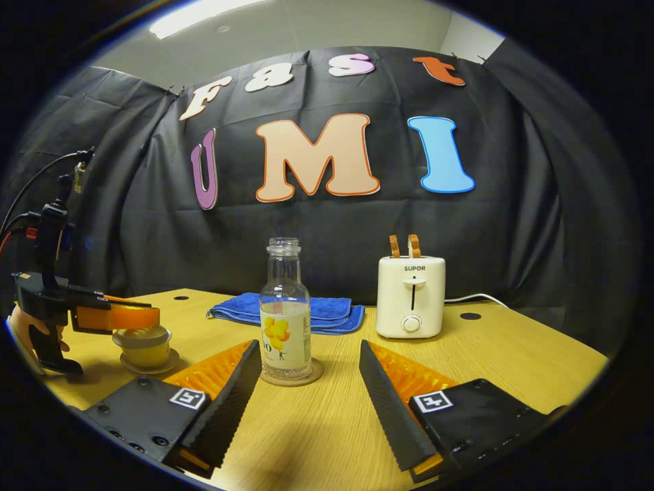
Now determine: the surface at <302, 387> or the surface at <135, 248>, which is farther from the camera? surface at <135, 248>
Need depth of the surface at <137, 232> from the camera. [mm] Digits only. 740
Work out how far the surface at <195, 131> is from the camera's viewpoint. [mm] Digits only. 716
From where this photo was taken, how far away is the surface at <272, 353> in mm? Digits only. 208
Where along the depth axis is the surface at <330, 377>, counting from the camera in mm? Digits only. 225
So how far away from us is the surface at <432, 356> in this picture in mm? Digits only. 254
